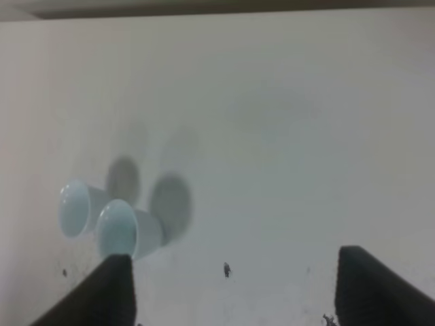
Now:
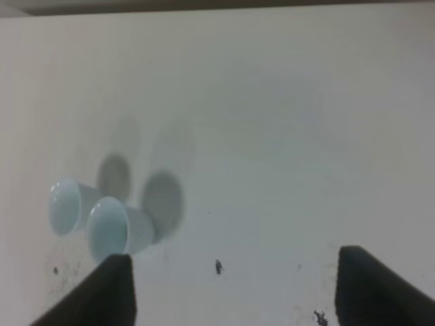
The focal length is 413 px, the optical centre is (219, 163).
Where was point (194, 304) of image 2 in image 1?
[202, 307]
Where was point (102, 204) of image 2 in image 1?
[111, 206]
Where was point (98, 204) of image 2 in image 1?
[108, 207]
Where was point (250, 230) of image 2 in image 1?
[258, 233]
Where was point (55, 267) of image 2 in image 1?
[64, 270]
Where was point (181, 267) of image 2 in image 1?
[190, 270]
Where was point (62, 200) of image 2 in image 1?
[72, 203]
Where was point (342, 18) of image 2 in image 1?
[350, 21]
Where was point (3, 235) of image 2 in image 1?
[13, 237]
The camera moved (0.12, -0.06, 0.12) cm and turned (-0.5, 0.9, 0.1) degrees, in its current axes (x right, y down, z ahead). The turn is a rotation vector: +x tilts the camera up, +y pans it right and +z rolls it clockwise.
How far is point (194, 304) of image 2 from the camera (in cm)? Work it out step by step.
Same point in image 1: (202, 307)
Lens distortion: small
Corrected for the turn = (202, 307) rotated by (0.5, -0.9, -0.1) degrees = (196, 303)
Shift in x = 196 − 194 = 2 px, too small to triangulate
Estimated depth ≈ 31.6 cm
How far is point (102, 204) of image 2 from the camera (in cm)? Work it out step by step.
Same point in image 1: (111, 206)
Lens distortion: small
Corrected for the turn = (111, 206) rotated by (0.5, -0.9, -0.1) degrees = (104, 203)
Shift in x = 104 − 102 = 2 px, too small to triangulate
Estimated depth ≈ 32.7 cm
